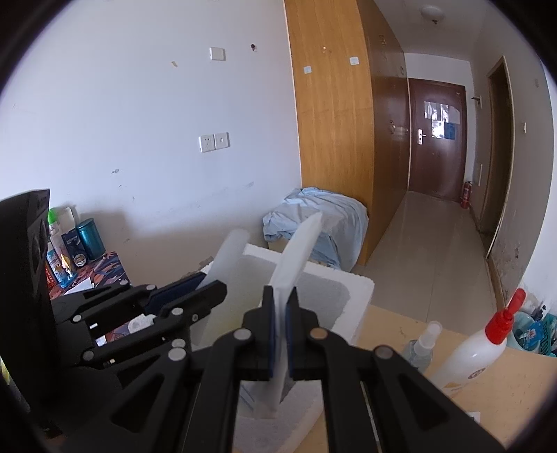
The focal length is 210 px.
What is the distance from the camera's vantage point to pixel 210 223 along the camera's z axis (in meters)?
1.115

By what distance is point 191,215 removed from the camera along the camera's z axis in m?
1.008

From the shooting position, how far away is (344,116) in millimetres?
1212

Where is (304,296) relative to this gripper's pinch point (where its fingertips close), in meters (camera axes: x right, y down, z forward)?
(0.026, 0.027, 0.093)

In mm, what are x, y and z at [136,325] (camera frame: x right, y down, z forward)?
(-135, 83, 157)

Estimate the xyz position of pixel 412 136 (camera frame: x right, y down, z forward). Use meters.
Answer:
(2.228, -1.696, 2.772)

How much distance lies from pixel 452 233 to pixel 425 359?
253.7 centimetres

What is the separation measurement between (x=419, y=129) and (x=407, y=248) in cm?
234.3

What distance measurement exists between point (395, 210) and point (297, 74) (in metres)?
1.965

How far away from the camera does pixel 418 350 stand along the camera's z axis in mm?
169

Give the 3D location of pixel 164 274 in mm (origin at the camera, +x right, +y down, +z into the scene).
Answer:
(-577, 187, 953)

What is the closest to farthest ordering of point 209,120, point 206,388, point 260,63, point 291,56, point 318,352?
1. point 206,388
2. point 318,352
3. point 209,120
4. point 260,63
5. point 291,56

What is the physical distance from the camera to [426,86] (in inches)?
85.35

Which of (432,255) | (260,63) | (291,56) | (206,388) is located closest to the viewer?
(206,388)

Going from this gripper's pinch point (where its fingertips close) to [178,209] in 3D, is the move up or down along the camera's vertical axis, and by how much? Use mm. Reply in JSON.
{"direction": "up", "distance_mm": 171}

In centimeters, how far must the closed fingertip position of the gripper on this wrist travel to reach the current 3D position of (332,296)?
9.2

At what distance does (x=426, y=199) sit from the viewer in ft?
9.386

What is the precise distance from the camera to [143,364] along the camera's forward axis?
0.070 meters

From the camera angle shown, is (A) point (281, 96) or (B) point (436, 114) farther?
(B) point (436, 114)

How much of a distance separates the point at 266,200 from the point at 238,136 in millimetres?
479

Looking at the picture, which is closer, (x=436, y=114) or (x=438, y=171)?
(x=436, y=114)

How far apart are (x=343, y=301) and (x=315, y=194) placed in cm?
140.1

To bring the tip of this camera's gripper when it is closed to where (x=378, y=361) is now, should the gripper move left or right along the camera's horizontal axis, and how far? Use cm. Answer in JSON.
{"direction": "right", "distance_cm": 3.3}

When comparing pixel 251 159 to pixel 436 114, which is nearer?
pixel 251 159

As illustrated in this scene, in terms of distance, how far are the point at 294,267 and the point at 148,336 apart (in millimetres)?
90

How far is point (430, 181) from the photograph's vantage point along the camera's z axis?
289.6cm

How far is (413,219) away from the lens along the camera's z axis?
7.460 feet
